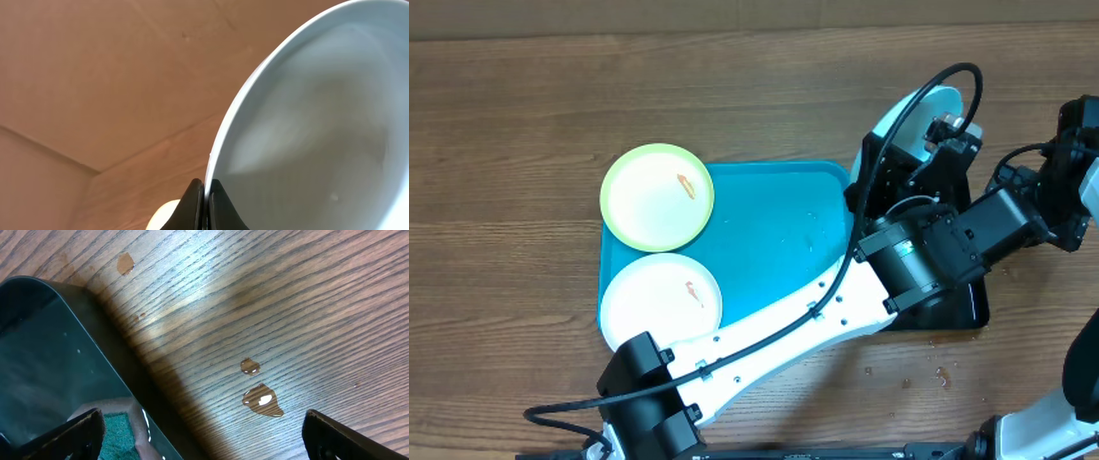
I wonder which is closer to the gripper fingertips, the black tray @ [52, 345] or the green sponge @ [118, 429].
green sponge
